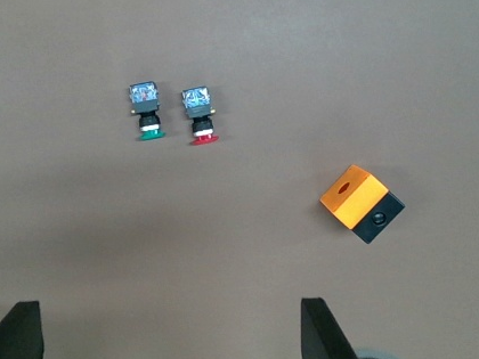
the orange block @ (354,195) - width	6.9cm
